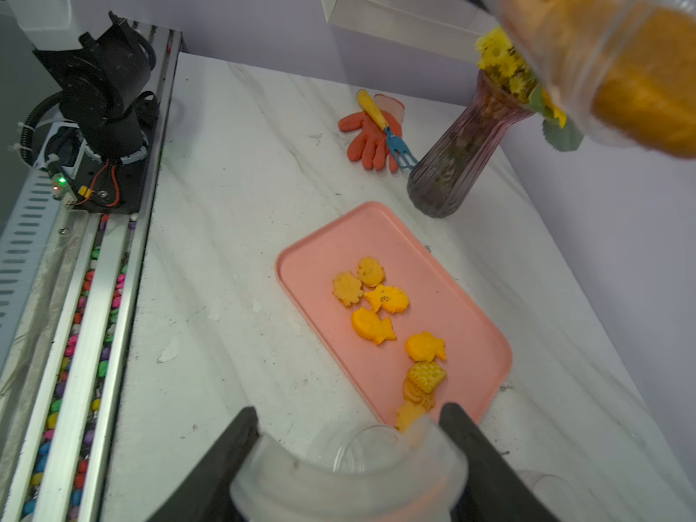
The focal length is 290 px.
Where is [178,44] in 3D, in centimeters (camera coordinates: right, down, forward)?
(-32.6, -38.7, 54.9)

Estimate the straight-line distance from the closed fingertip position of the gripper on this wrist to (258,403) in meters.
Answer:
0.25

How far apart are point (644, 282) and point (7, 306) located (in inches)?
33.44

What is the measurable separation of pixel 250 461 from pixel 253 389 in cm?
26.0

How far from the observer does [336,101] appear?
606 millimetres

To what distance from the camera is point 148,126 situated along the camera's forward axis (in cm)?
42.9

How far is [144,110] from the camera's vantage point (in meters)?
0.43

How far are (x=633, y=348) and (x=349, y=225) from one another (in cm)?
51.8

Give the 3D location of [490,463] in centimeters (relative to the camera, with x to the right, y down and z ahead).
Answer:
(3.3, 4.4, 6.9)

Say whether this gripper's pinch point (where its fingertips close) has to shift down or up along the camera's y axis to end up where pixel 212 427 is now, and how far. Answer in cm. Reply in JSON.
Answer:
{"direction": "down", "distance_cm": 10.4}

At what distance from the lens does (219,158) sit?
0.45 meters

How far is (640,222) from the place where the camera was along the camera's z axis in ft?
1.61

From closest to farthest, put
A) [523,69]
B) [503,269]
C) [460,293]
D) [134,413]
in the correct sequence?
[134,413], [523,69], [460,293], [503,269]

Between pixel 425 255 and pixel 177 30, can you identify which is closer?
pixel 425 255

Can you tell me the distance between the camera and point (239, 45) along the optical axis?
0.60 metres

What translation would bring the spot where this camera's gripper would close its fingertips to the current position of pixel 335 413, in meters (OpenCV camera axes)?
(-0.014, 0.110, 0.233)

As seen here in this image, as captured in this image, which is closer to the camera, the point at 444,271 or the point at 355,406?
the point at 355,406

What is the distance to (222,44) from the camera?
592 millimetres

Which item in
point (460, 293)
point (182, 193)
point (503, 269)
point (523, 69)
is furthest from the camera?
point (503, 269)

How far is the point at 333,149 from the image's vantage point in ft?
1.75

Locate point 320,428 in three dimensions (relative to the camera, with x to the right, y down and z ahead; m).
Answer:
(-0.030, 0.168, 0.318)

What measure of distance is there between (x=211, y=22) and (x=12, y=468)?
673 millimetres

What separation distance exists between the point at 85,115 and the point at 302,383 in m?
0.37

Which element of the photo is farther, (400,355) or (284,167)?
(284,167)

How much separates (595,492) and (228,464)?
507 millimetres

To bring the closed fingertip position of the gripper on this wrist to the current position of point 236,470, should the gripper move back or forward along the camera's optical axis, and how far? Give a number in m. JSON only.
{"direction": "back", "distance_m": 0.018}

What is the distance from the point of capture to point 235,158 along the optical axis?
0.46 m
